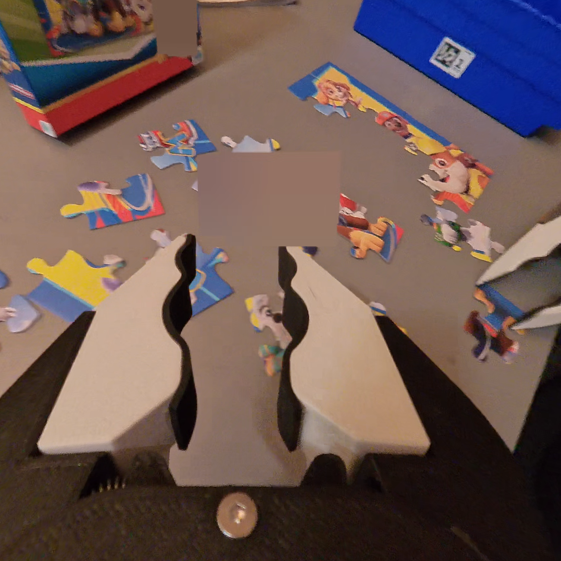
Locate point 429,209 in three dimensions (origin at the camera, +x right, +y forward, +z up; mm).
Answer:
(141, 357, 69)

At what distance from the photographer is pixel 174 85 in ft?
1.119

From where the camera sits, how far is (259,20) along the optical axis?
1.430ft

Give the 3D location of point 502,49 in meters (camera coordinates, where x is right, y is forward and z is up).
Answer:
(0.238, 0.410, 0.253)

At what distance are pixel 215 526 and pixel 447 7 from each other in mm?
532

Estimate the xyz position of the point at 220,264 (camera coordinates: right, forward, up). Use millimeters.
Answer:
(-48, 263, 12)

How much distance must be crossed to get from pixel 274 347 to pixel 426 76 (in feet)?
1.416

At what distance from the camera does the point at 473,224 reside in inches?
14.33

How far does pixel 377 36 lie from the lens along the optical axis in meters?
0.472

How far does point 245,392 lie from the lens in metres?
0.226

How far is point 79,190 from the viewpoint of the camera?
25.7 centimetres

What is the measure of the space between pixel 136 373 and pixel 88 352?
14 millimetres

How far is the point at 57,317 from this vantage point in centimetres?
21.1

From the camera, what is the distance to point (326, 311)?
0.320 feet

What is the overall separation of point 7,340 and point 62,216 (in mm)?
98

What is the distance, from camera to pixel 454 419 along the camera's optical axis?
0.072m

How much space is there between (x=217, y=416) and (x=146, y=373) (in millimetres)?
155
